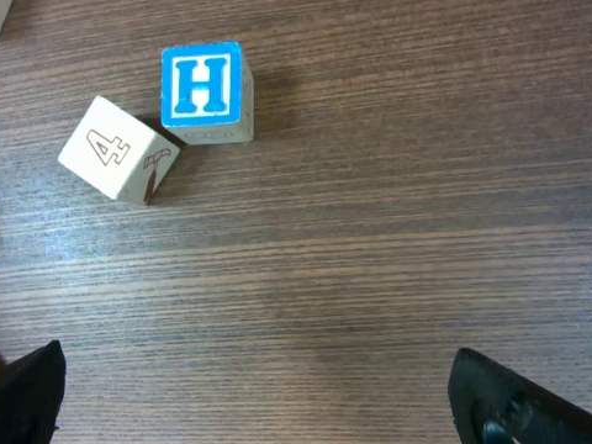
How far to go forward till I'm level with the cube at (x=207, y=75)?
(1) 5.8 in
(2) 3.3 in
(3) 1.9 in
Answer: (2)
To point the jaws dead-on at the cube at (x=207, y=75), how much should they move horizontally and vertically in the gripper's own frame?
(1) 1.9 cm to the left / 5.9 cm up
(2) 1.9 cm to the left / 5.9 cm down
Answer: (1)
